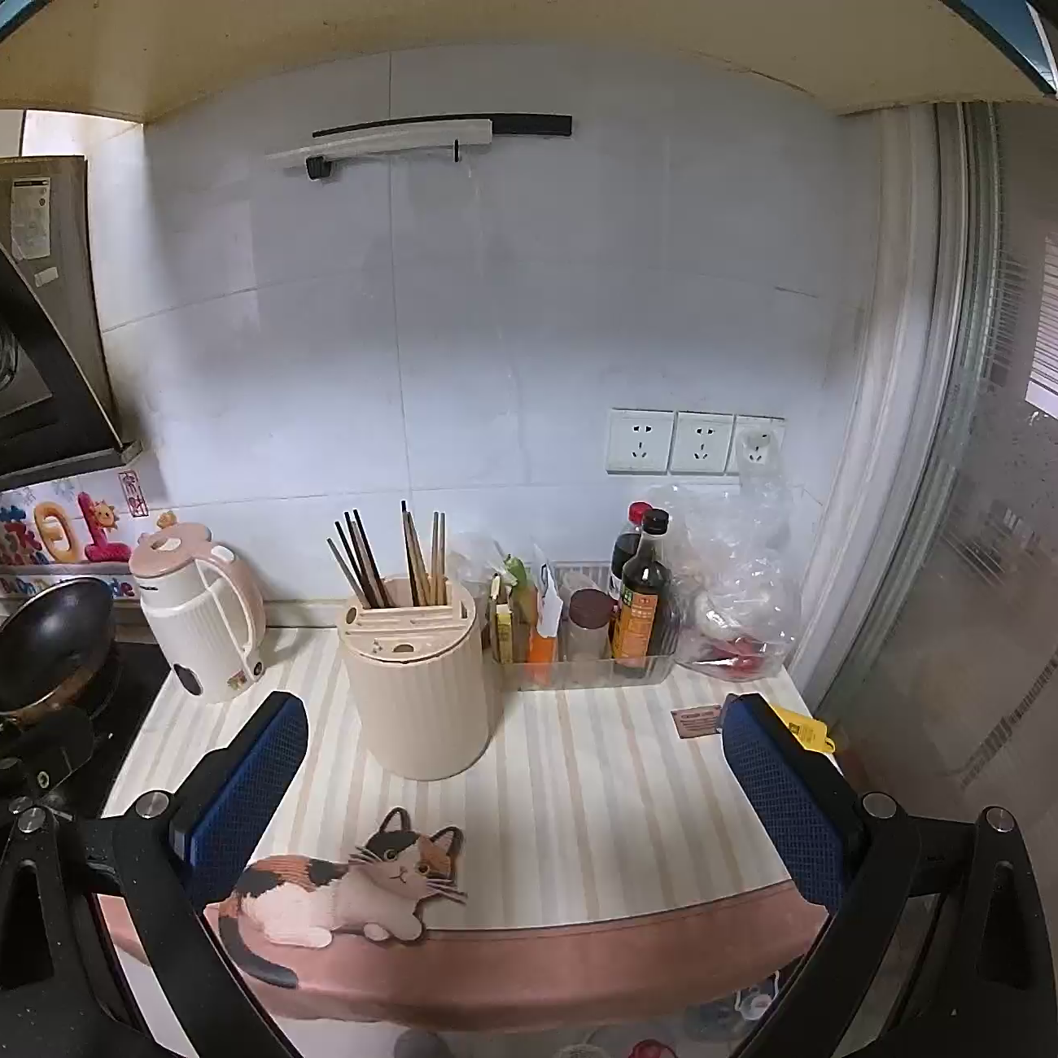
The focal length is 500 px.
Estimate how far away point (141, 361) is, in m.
0.492
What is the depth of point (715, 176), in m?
0.414
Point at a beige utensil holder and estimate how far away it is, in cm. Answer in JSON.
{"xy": [411, 659], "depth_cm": 42.8}
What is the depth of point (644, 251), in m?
0.474
